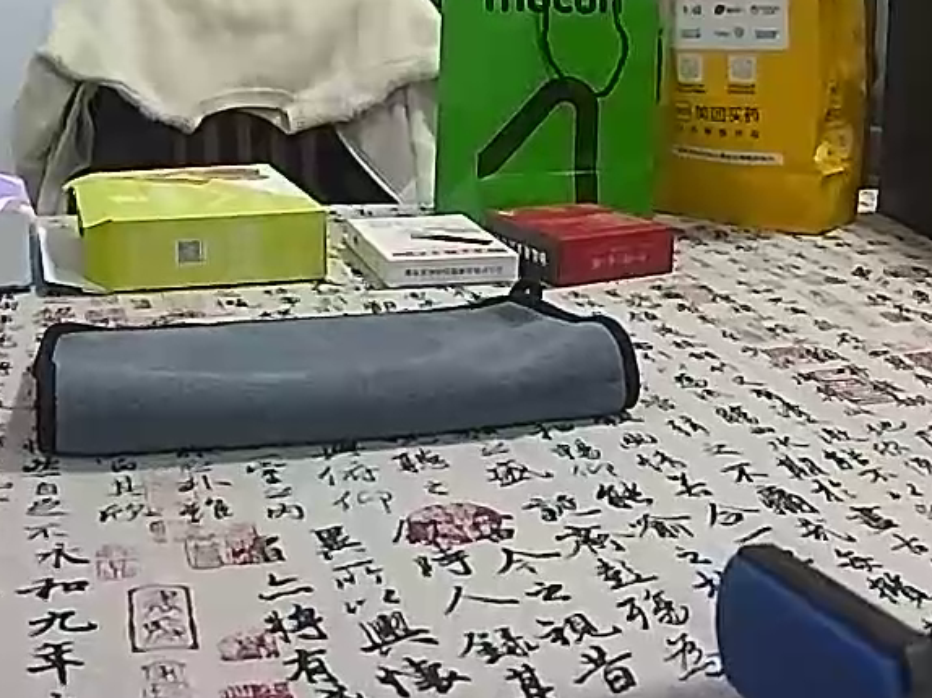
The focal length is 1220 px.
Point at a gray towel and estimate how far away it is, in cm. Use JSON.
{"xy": [332, 382], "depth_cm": 58.2}
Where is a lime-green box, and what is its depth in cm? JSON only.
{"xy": [200, 228], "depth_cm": 85.3}
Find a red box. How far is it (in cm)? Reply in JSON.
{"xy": [582, 241], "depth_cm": 86.7}
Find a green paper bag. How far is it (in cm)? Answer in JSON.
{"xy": [547, 65], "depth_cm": 101.0}
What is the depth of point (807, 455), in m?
0.551
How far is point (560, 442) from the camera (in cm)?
58.1
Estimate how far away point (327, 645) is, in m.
0.400
